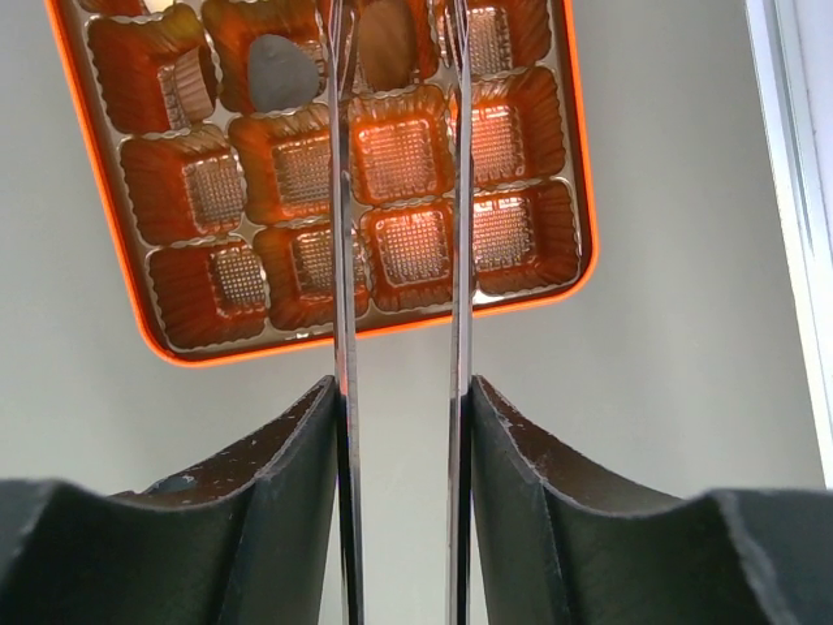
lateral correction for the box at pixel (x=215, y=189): left
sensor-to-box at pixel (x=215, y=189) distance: 24.0 cm
